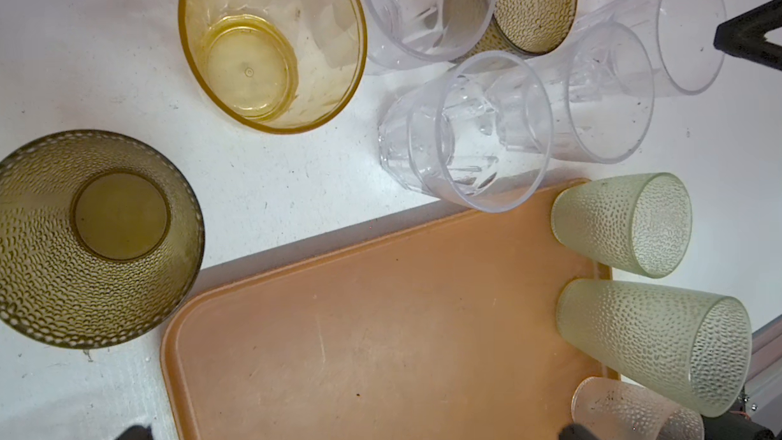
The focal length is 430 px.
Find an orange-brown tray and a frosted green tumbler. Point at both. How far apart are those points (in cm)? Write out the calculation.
Orange-brown tray: at (374, 377), depth: about 31.6 cm
Frosted green tumbler: at (672, 337), depth: about 29.4 cm
Offset in the image plane: about 20.6 cm
Depth offset = 31.6 - 29.4 = 2.2 cm
Distance = sqrt(offset in the image plane^2 + depth offset^2) = sqrt(20.6^2 + 2.2^2) = 20.7 cm
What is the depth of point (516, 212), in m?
0.36
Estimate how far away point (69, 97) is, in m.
0.23
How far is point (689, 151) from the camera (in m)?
0.46
